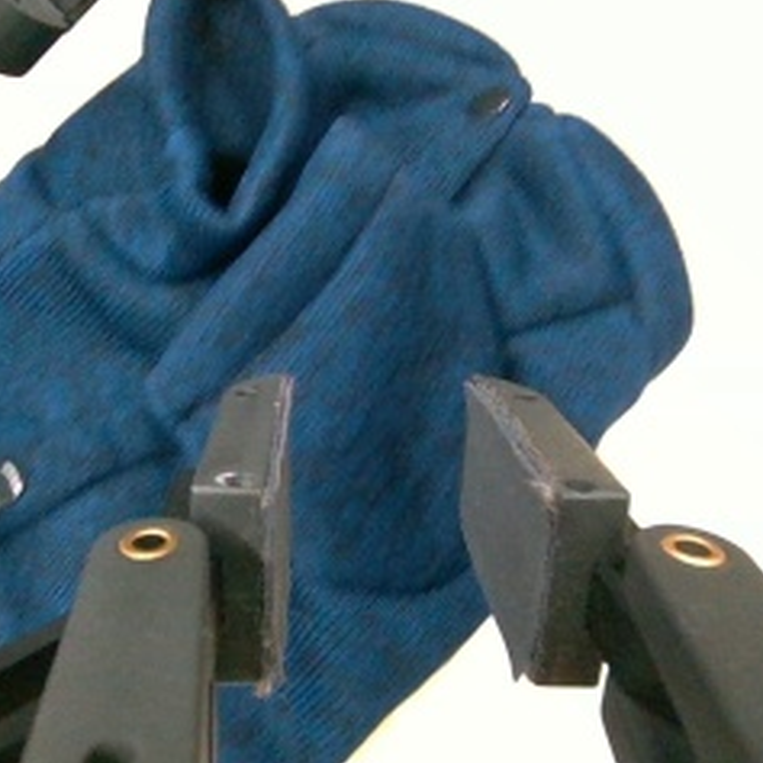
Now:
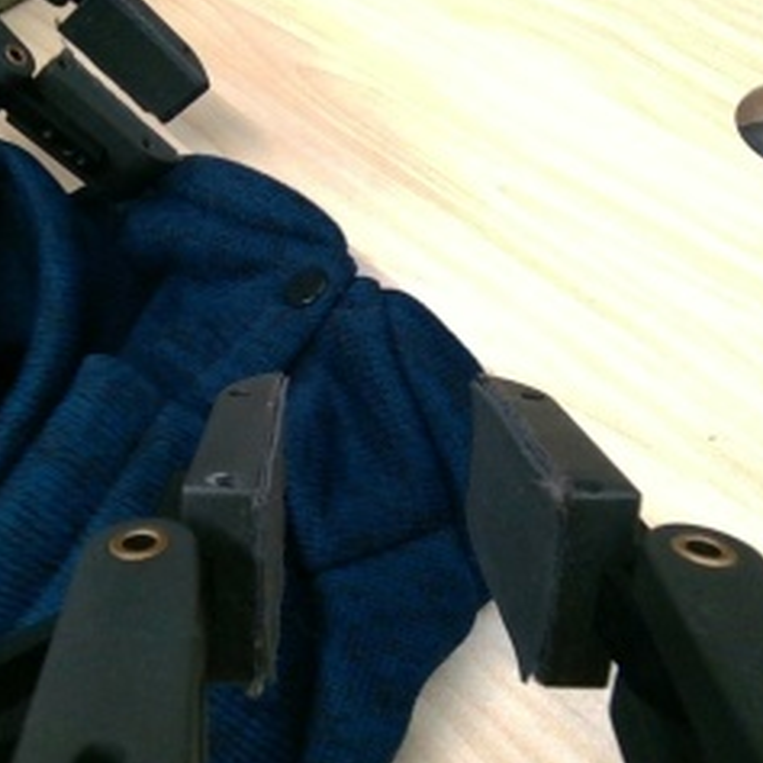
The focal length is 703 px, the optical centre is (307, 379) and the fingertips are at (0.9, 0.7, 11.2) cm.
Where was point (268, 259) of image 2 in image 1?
[454, 78]
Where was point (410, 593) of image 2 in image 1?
[594, 352]
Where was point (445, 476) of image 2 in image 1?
[623, 264]
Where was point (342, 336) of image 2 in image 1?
[525, 144]
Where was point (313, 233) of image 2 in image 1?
[493, 59]
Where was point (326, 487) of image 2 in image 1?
[520, 263]
